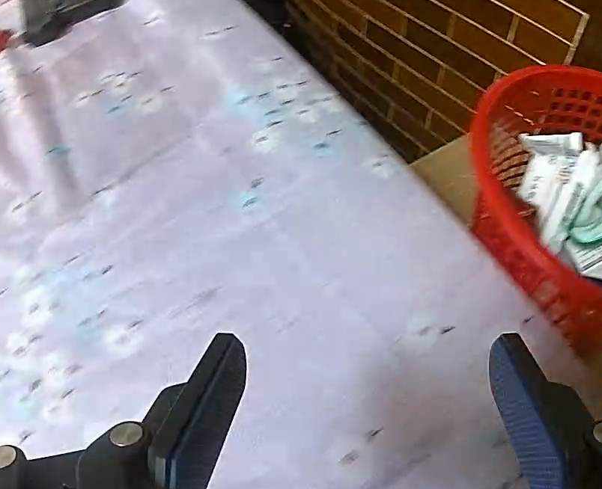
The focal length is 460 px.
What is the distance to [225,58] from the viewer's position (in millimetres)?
338

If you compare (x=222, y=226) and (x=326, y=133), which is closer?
(x=222, y=226)

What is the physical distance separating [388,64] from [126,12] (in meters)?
0.551

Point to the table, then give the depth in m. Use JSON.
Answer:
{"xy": [252, 204], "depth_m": 0.265}

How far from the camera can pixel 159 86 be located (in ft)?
1.089

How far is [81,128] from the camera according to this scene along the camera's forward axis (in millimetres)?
313

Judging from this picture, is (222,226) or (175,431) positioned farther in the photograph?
(222,226)

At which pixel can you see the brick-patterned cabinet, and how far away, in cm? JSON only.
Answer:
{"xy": [433, 1], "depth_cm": 62.7}

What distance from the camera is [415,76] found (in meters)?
0.769

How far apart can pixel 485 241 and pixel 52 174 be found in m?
0.290

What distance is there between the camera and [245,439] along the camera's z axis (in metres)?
0.200

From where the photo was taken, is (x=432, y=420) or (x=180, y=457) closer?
(x=180, y=457)

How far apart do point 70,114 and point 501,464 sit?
14.58 inches

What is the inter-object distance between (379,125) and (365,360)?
0.813 meters

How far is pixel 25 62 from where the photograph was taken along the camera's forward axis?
367 millimetres

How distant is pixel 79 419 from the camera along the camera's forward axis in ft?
0.677

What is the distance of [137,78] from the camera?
1.118ft

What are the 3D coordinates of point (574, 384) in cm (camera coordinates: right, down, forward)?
(13.8, 7.5, 19.9)

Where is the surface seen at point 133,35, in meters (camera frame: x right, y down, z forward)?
(-0.161, -0.188, 0.376)
